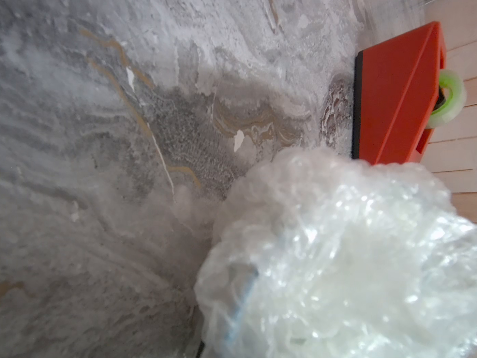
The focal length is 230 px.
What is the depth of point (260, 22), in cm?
14.1
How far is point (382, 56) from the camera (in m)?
0.228
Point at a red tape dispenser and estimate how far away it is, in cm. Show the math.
Pixel: (397, 96)
Edge pixels: (354, 91), (466, 95)
Apparent size = sqrt((466 - 354)**2 + (95 - 91)**2) = 112 px
True size ~ 11.1 cm
Depth = focal length * true size / apparent size = 230 * 11.1 / 112 = 22.8 cm
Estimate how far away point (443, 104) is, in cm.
24.1
